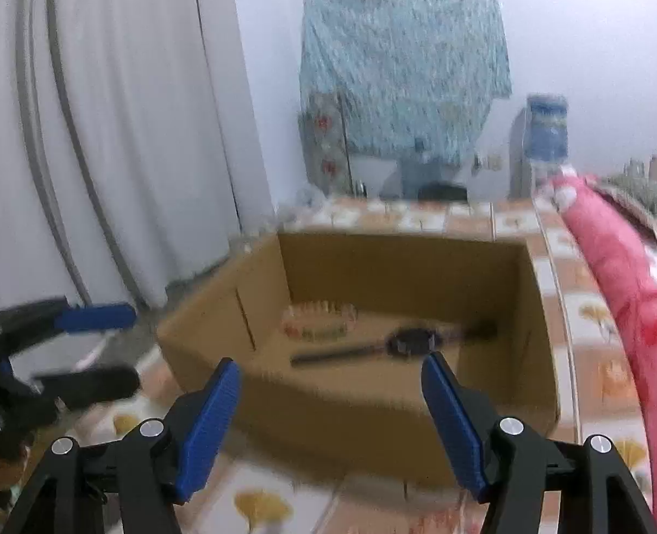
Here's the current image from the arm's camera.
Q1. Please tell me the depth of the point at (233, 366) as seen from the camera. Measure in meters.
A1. approximately 0.1 metres

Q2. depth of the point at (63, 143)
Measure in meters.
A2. approximately 1.0 metres

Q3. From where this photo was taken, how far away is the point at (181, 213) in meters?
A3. approximately 1.6 metres

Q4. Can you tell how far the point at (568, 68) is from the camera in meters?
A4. approximately 1.3 metres

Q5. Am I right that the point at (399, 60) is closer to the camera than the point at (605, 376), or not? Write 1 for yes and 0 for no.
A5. 0

